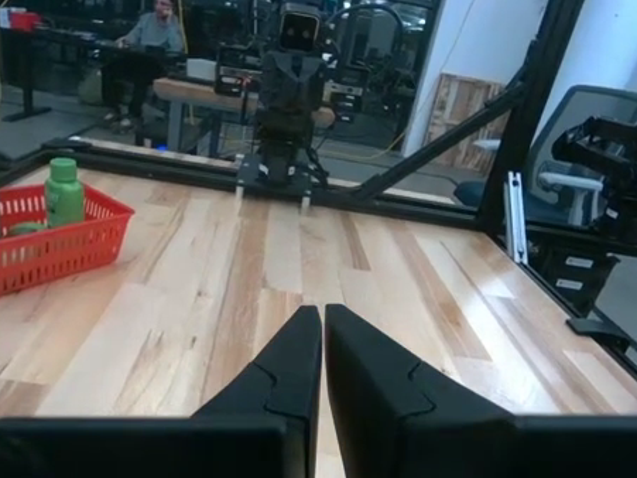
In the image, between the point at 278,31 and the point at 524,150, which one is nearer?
the point at 278,31

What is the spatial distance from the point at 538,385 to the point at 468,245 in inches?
12.75

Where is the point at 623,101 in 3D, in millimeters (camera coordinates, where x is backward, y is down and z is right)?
(-2092, -601, 1327)

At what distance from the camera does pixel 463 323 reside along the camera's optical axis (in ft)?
1.608

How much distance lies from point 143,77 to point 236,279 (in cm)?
348.2

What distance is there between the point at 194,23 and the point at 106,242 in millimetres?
3406

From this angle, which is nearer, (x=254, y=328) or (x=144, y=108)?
(x=254, y=328)

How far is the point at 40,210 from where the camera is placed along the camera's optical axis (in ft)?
1.514

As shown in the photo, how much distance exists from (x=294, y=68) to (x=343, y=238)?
23.3 centimetres

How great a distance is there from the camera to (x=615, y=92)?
2102 mm

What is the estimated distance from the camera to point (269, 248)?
0.563 meters

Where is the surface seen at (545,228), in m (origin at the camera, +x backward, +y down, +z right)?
(-0.813, -0.018, 0.388)

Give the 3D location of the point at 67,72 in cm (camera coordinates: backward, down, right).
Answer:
(-358.5, -135.7, -205.4)

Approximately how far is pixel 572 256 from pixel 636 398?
0.423 metres

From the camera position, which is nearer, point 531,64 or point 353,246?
point 353,246

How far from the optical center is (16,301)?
0.368 m

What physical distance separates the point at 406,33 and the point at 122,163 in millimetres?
3596

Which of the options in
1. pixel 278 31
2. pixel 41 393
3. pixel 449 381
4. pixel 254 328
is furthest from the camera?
pixel 278 31

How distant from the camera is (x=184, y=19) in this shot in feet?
10.950

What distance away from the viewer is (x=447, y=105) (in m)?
4.051

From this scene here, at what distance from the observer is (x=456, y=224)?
0.783 metres

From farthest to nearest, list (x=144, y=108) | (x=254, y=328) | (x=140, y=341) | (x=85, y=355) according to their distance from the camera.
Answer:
(x=144, y=108), (x=254, y=328), (x=140, y=341), (x=85, y=355)

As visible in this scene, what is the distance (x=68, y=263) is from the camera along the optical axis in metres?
0.408
